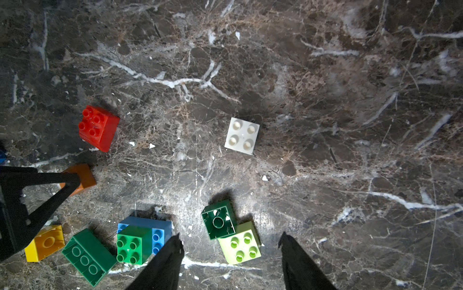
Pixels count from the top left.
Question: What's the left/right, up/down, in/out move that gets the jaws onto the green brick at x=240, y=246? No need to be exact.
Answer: right: 1 cm, down: 9 cm, forward: 6 cm

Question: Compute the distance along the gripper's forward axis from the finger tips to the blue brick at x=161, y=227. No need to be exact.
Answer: about 8 cm

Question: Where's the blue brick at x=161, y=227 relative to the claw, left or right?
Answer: left

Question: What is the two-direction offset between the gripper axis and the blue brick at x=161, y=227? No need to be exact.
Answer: left: 9 cm, down: 9 cm

